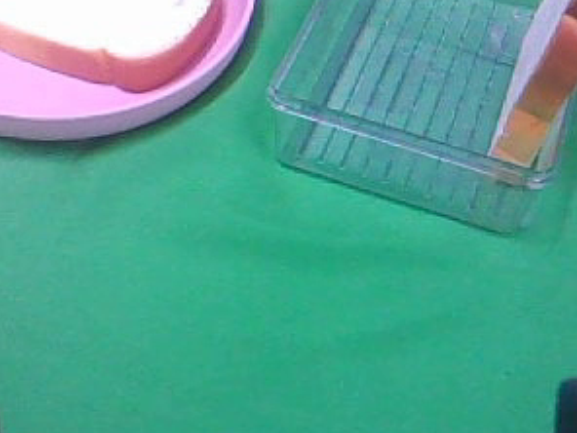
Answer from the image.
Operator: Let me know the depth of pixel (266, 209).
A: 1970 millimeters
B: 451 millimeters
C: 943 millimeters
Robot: B
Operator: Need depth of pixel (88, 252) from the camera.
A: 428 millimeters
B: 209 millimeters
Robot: A
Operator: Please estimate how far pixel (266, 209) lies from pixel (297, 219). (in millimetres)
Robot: 15 millimeters
